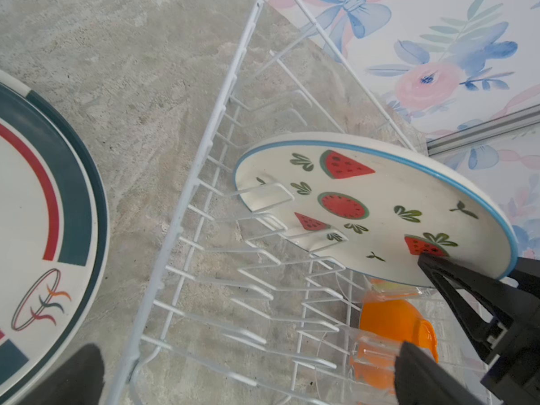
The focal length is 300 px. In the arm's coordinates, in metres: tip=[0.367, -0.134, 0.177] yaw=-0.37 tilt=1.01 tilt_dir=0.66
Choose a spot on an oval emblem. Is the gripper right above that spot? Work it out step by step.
Oval emblem: pixel (42, 299)
Going straight down, the gripper lands at: (98, 330)
Gap right in the image: about -0.040 m
Gap up in the image: about 0.019 m
Image right, in the arm's axes = (cos(yaw), sin(yaw)) = (cos(-0.37), sin(-0.37)) = (0.932, -0.362)
Image up, in the arm's axes = (-sin(yaw), cos(yaw)) = (0.362, 0.932)
Move = gap right * image right + gap up * image up = -0.040 * (0.932, -0.362) + 0.019 * (0.362, 0.932) = (-0.030, 0.032) m
Goal = tip + move = (0.367, -0.134) + (-0.030, 0.032) = (0.337, -0.102) m
Distance to move = sqrt((-0.030)^2 + 0.032^2) = 0.044 m
Lined up (within 0.02 m)? 0.044 >= 0.02, so no
